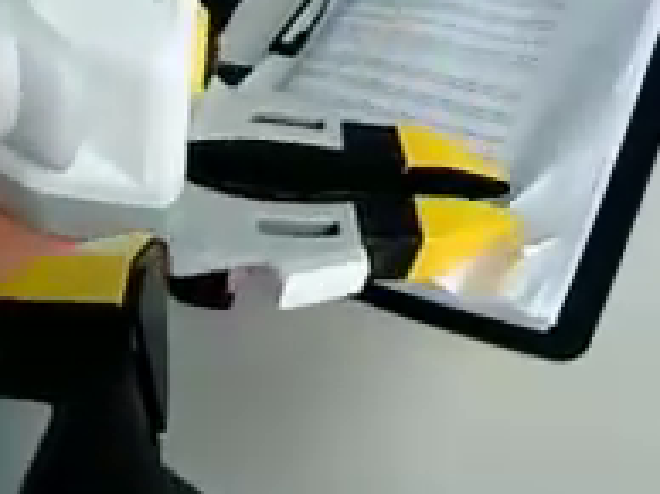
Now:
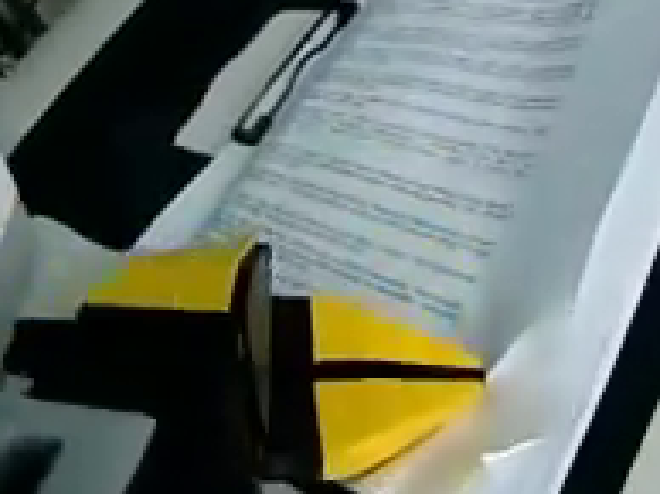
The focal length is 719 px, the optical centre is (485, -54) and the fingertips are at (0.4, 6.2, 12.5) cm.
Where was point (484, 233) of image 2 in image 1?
[503, 109]
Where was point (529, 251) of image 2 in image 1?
[538, 121]
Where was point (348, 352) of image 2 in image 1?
[435, 160]
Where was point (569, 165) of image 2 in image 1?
[564, 69]
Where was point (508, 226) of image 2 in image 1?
[521, 105]
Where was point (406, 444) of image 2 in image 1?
[463, 246]
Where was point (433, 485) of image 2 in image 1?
[487, 273]
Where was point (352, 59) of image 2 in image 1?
out of view
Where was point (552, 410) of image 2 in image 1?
[567, 219]
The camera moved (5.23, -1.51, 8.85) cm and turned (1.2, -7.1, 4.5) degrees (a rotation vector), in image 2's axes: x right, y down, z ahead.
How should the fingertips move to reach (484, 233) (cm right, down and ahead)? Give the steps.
Same point in image 1: (503, 109)
Lens distortion: large, but it mostly cancels out here
Corrected for the turn = (503, 109) rotated by (-1.2, 7.1, -4.5) degrees = (607, 121)
Shift in x = 607 − 484 = 123 px
Pixels from centre = 607 − 485 = 122 px
Depth = (focal length × move right − pixels from centre × move ahead) ÷ shift = (719 × 5.23 − 122 × 8.85) ÷ 123 = (3760.37 − 1079.7) ÷ 123 = 2680.67 ÷ 123 = 21.8 cm
Right of the camera ≈ 0.0 cm
Down from the camera ≈ 9.2 cm
From the fingertips = (right, down, depth) − fingertips = (0.0, 9.2, 21.8) − (0.4, 6.2, 12.5) = (-0.4, 3.0, 9.3) cm
Would the fingertips close on that exact spot? no
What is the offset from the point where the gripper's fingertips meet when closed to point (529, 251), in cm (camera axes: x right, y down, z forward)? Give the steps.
Same point in image 1: (538, 121)
Lens distortion: too large to triangulate
Estimated depth ≈ 19.8 cm
Right of the camera ≈ 1.3 cm
Down from the camera ≈ 9.0 cm
From the fingertips = (right, down, depth) − fingertips = (1.3, 9.0, 19.8) − (0.4, 6.2, 12.5) = (0.9, 2.8, 7.3) cm
Would the fingertips close on that exact spot? no
